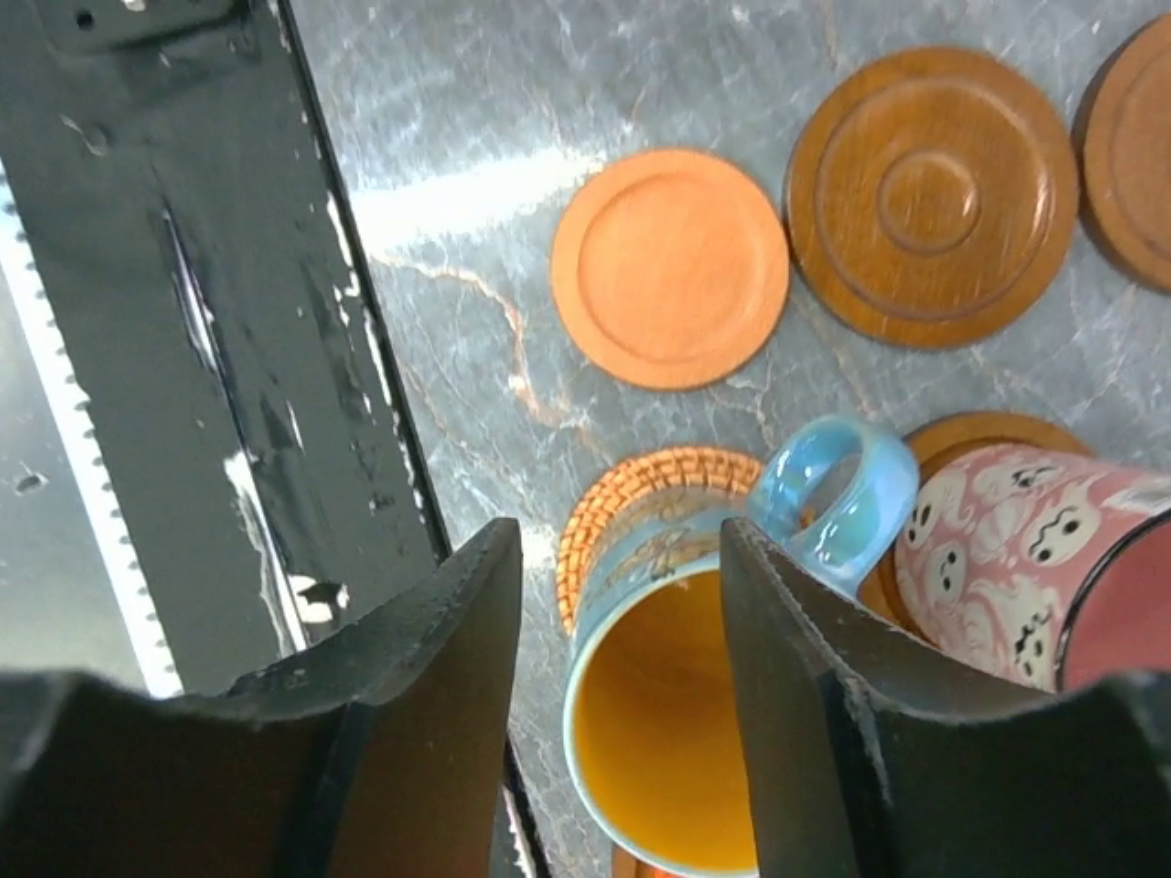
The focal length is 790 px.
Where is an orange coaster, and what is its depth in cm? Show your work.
Location: (668, 246)
Edges: (669, 150), (669, 388)
Apparent size = 388 - 150 = 238 px
Actual size ≈ 8.8 cm
Distance from the camera = focal length × actual size / apparent size = 790 × 8.8 / 238 = 29.2 cm
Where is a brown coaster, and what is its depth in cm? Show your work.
Location: (932, 191)
Edges: (931, 48), (931, 346)
Apparent size = 346 - 48 = 298 px
Actual size ≈ 10.9 cm
Distance from the camera = focal length × actual size / apparent size = 790 × 10.9 / 298 = 28.9 cm
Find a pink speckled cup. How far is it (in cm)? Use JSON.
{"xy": [1087, 567], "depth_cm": 19.2}
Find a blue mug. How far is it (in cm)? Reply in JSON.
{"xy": [652, 732], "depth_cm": 24.1}
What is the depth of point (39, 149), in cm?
29.0
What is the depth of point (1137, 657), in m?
0.218
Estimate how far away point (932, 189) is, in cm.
29.7
